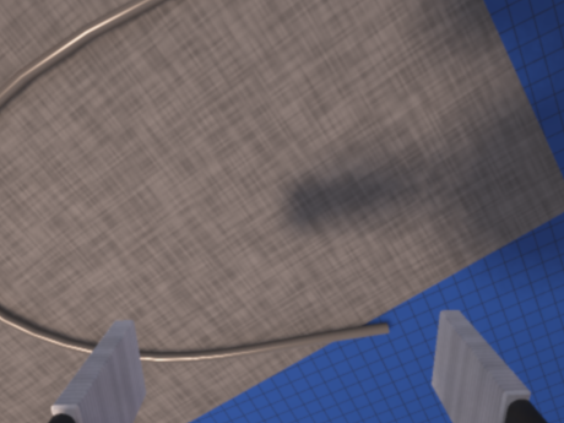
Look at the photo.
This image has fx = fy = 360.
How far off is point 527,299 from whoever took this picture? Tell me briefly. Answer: About 8.9 inches from the camera.
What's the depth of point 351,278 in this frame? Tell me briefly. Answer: About 8.7 inches.
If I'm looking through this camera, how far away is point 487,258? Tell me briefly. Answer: About 8.6 inches.
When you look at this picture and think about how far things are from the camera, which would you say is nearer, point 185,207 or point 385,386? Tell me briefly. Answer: Should be point 185,207.
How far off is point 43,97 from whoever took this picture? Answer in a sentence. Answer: Point 43,97 sits about 7.5 inches away.
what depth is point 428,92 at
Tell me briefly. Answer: 7.6 inches.
